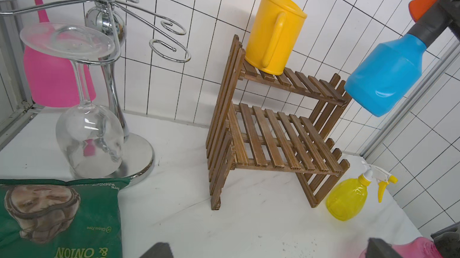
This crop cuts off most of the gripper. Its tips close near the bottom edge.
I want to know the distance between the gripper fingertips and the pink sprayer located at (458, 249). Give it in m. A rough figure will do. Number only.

0.39

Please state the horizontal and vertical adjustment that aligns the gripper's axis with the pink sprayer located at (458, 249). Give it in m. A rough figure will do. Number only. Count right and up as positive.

0.30, -0.20

